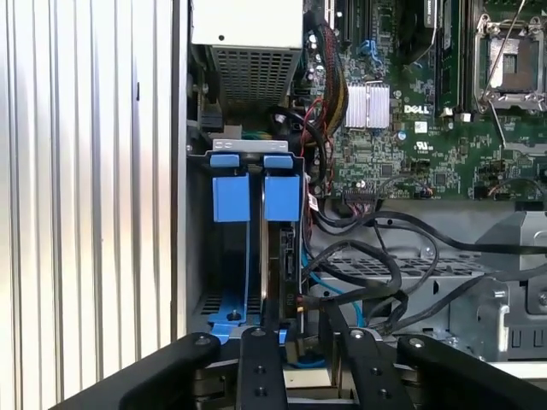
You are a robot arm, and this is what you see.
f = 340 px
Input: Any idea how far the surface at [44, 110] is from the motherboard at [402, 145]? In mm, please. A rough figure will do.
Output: 362 mm.
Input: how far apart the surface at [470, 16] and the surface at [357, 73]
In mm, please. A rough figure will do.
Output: 129 mm.
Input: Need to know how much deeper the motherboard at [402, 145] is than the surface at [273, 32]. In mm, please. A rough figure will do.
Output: 156 mm.
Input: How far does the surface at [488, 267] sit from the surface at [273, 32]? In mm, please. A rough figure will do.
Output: 266 mm.
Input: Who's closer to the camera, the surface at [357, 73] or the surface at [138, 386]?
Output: The surface at [138, 386].
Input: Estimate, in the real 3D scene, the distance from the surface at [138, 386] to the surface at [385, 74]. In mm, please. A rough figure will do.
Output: 347 mm.
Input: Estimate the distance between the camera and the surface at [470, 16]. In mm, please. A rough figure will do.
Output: 337 mm.
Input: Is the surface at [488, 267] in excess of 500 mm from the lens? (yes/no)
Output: No.
